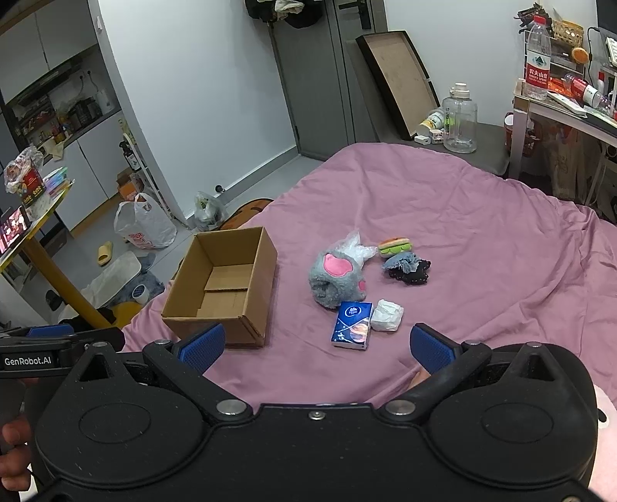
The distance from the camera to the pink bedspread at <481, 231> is 49.6 centimeters.
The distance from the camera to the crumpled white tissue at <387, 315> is 39.6 centimeters.
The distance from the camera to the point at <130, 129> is 123.2 centimeters.
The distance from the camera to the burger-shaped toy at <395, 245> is 48.0 centimeters.
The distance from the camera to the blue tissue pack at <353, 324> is 40.6 centimeters.
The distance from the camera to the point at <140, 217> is 121.8 centimeters.
